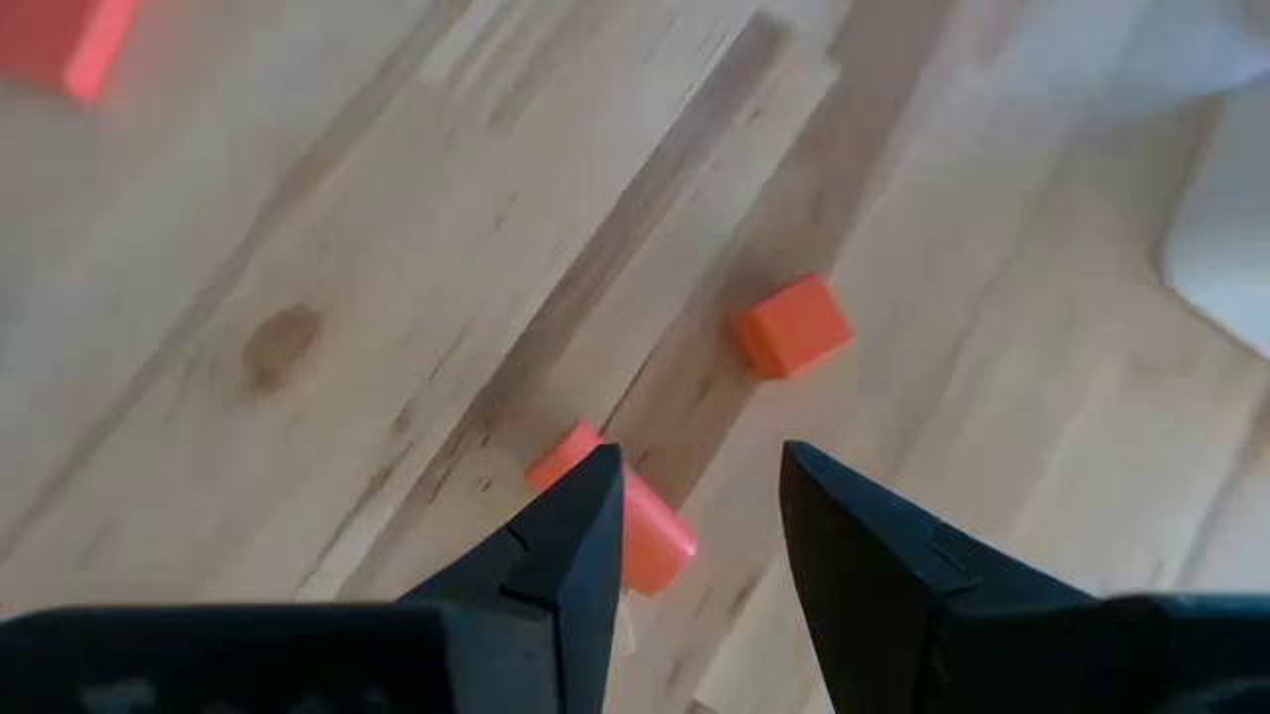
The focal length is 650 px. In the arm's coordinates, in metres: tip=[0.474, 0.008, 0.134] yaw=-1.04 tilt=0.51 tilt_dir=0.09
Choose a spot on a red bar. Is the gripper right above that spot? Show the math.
Red bar: at (645, 536)
Where the gripper would land: (587, 444)
Error right in the picture: about 0.018 m
Error up in the picture: about -0.032 m
Picture right, in the arm's axes = (cos(yaw), sin(yaw)) = (cos(-1.04), sin(-1.04)) = (0.506, -0.862)
Picture up, in the arm's axes = (-sin(yaw), cos(yaw)) = (0.862, 0.506)
Move = error right * picture right + error up * picture up = 0.018 * (0.506, -0.862) + (-0.032) * (0.862, 0.506) = (-0.018, -0.032) m
Goal = tip + move = (0.474, 0.008) + (-0.018, -0.032) = (0.456, -0.024) m
Length of the move = sqrt((-0.018)^2 + (-0.032)^2) = 0.037 m
Lined up (within 0.02 m)? 0.037 >= 0.02, so no
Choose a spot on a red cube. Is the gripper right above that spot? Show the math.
Red cube: at (792, 322)
Where the gripper would land: (587, 444)
Error right in the picture: about 0.072 m
Error up in the picture: about 0.045 m
Picture right, in the arm's axes = (cos(yaw), sin(yaw)) = (cos(-1.04), sin(-1.04)) = (0.506, -0.862)
Picture up, in the arm's axes = (-sin(yaw), cos(yaw)) = (0.862, 0.506)
Move = error right * picture right + error up * picture up = 0.072 * (0.506, -0.862) + 0.045 * (0.862, 0.506) = (0.075, -0.039) m
Goal = tip + move = (0.474, 0.008) + (0.075, -0.039) = (0.549, -0.031) m
Length of the move = sqrt(0.075^2 + (-0.039)^2) = 0.085 m
Lined up (within 0.02 m)? 0.085 >= 0.02, so no
